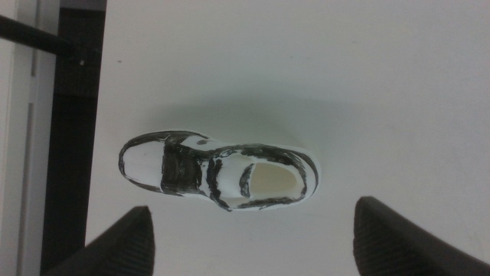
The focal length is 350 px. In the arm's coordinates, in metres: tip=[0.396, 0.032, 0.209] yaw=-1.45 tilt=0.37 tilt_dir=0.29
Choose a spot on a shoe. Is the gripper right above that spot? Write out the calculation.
Shoe: at (253, 176)
Going straight down, the gripper lands at: (264, 182)
Gap right in the picture ≈ -0.008 m
Gap up in the picture ≈ 0.005 m
Picture right, in the arm's axes = (cos(yaw), sin(yaw)) = (cos(-1.45), sin(-1.45)) = (0.121, -0.993)
Picture up, in the arm's axes = (-sin(yaw), cos(yaw)) = (0.993, 0.121)
Move = gap right × picture right + gap up × picture up = -0.008 × (0.121, -0.993) + 0.005 × (0.993, 0.121) = (0.004, 0.009) m
Goal = tip + move = (0.396, 0.032) + (0.004, 0.009) = (0.400, 0.041) m
Distance to move = √(0.004² + 0.009²) = 0.010 m
Lined up (within 0.02 m)? 0.010 < 0.02, so yes
